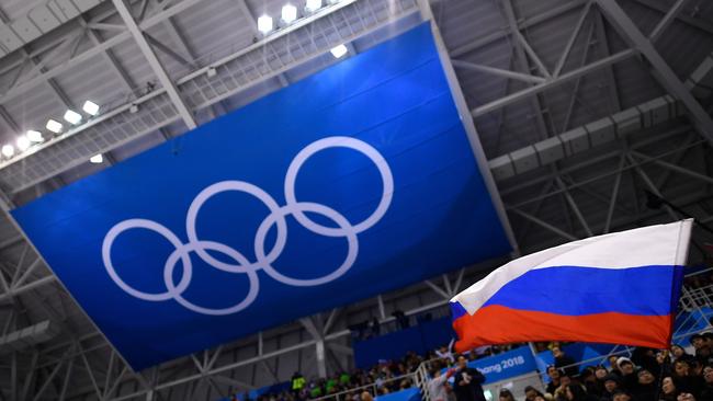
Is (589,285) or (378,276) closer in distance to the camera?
(589,285)

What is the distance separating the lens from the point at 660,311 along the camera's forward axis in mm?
3715

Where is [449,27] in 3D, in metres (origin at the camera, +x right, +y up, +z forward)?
(2.93, 5.46, 15.51)

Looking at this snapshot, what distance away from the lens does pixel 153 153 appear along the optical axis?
1515 centimetres

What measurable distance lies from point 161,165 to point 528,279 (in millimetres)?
12914

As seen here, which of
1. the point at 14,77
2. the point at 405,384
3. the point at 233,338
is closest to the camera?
the point at 405,384

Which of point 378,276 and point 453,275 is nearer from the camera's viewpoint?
point 378,276

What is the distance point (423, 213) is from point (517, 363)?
17.6 ft

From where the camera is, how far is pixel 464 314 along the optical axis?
5.66 metres

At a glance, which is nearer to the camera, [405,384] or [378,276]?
[405,384]

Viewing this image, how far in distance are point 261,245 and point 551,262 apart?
12.3 meters

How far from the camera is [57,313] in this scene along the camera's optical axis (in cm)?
2238

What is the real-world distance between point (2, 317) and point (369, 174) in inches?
741

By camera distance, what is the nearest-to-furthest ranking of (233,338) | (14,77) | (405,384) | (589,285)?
(589,285) → (405,384) → (14,77) → (233,338)

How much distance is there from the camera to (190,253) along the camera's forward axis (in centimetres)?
1652

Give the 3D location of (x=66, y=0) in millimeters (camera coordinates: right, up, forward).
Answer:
(-8278, 5711, 14000)

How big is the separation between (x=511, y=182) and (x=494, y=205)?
356 cm

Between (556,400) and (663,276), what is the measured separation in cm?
443

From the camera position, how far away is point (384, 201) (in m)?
15.3

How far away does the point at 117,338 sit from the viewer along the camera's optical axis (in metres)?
19.0

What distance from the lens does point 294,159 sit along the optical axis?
14.9 m

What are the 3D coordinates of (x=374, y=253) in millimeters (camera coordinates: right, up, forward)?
(600, -1763, 16266)

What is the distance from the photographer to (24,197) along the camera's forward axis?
61.4ft
